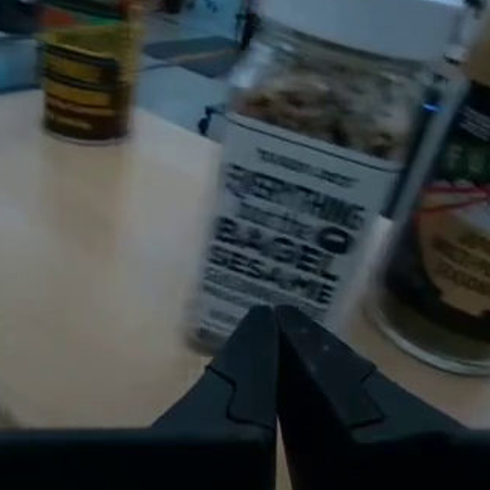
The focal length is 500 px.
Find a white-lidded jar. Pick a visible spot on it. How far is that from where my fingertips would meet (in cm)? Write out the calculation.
Where the fingertips would meet: pixel (277, 328), depth: about 10.9 cm
White-lidded jar: pixel (359, 19), depth: about 9.7 cm
Forward = object depth - fingertip depth = 9.7 - 10.9 = -1.2 cm
Right of the fingertips: about 1.5 cm
Down from the fingertips: about -6.2 cm
Straight-line distance = sqrt(forward^2 + right^2 + down^2) = sqrt((-1.2)^2 + 1.5^2 + (-6.2)^2) = 6.5 cm
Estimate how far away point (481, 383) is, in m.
0.16
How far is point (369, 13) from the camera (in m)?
0.10
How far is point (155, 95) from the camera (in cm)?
294.2
